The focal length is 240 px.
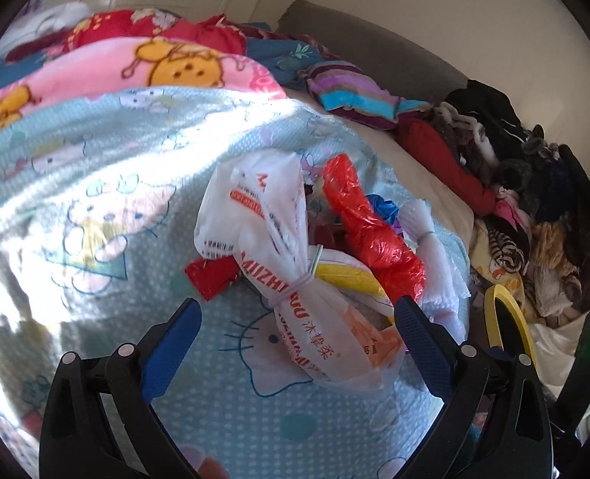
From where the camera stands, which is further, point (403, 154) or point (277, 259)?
point (403, 154)

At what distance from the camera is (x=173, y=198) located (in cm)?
19.2

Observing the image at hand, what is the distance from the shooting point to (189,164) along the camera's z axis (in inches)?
8.94

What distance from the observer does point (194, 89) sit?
328 millimetres

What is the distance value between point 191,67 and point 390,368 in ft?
1.646

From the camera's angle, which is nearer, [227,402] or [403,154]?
[227,402]

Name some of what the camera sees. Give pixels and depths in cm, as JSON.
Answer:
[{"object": "pale blue cartoon-cat blanket", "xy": [103, 223], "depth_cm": 14.1}]

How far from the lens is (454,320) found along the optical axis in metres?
0.188

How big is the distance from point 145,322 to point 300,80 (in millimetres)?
853

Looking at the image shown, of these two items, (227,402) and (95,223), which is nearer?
(227,402)

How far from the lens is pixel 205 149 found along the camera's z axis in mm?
253

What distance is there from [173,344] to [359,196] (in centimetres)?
18.0

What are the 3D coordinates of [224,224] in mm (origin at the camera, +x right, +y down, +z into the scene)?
(-39, -9, 129)

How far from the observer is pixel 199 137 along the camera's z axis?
265 millimetres

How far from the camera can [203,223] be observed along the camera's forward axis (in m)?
0.131

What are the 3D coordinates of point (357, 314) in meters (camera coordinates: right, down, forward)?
(0.036, 0.043, 0.128)

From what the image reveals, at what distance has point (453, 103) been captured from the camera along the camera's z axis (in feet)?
2.694

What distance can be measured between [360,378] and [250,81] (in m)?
0.529
